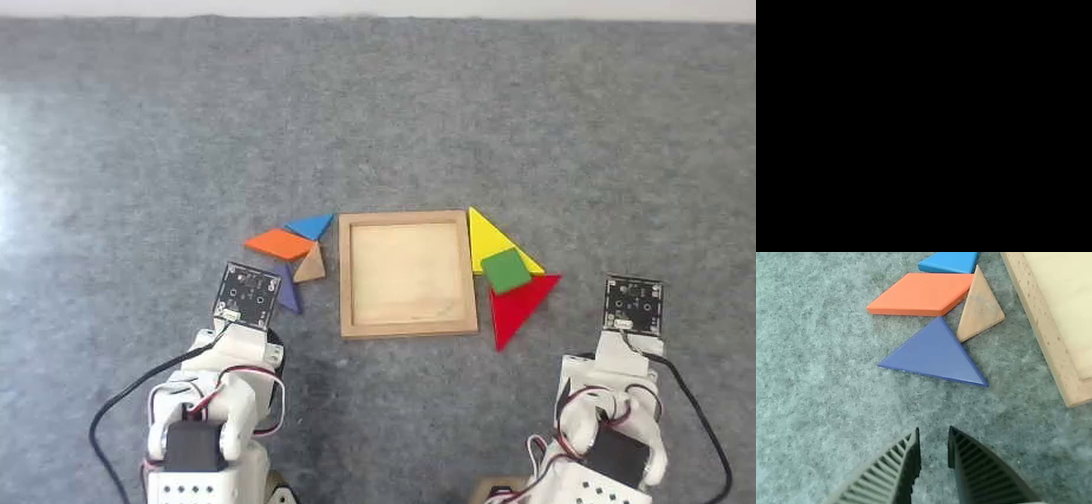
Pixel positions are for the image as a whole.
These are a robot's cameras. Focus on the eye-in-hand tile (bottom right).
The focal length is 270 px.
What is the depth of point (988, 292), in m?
0.16
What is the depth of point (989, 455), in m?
0.10
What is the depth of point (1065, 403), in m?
0.14
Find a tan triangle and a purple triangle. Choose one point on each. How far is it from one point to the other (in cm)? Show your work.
Tan triangle: at (979, 307), depth ≈ 15.8 cm
Purple triangle: at (936, 357), depth ≈ 15.4 cm
Offset across the image ≈ 3.9 cm
Depth offset = 15.8 - 15.4 = 0.4 cm
Total distance = √(offset across the image² + depth offset²) = √(3.9² + 0.4²) = 3.9 cm
